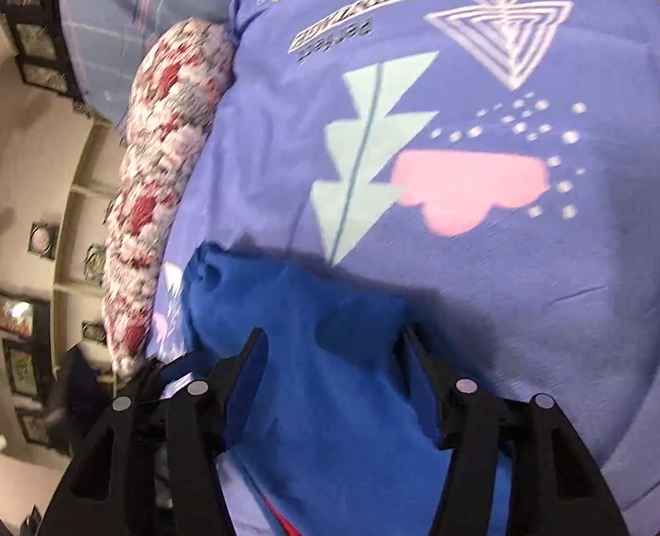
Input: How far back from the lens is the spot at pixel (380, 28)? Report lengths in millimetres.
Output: 161 mm
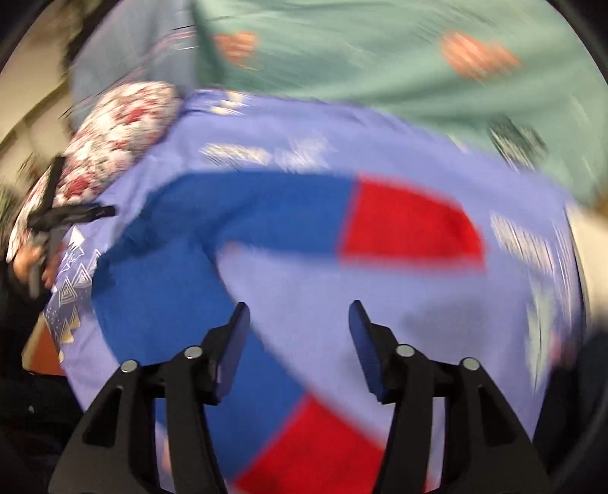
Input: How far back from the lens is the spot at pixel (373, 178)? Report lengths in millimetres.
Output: 382 mm
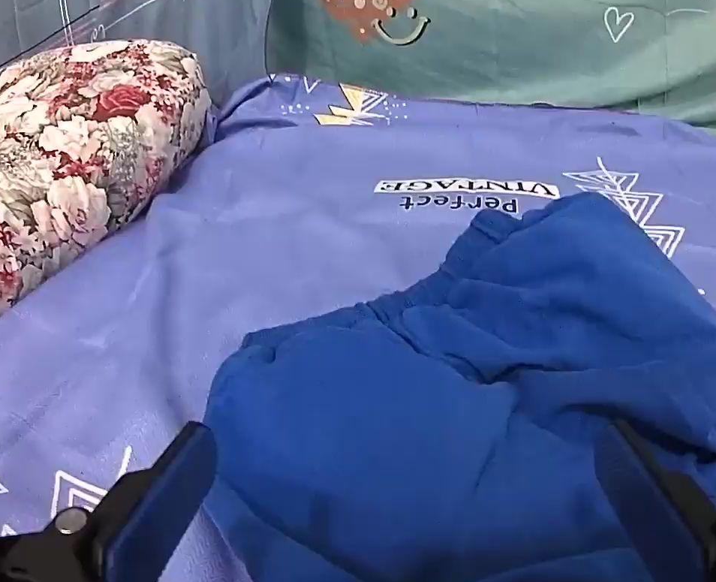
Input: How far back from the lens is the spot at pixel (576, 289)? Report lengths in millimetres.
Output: 218 mm
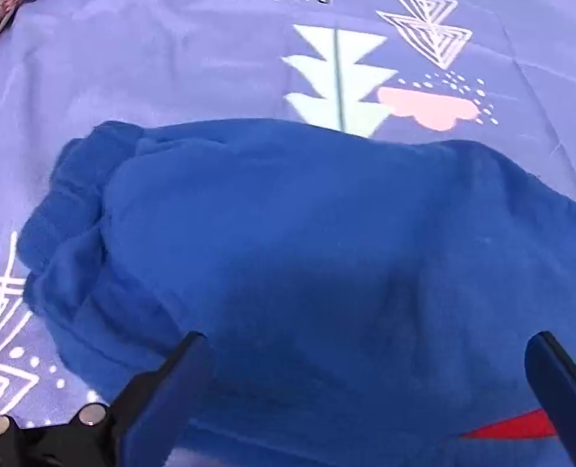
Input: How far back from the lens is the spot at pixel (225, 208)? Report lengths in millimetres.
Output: 178 mm
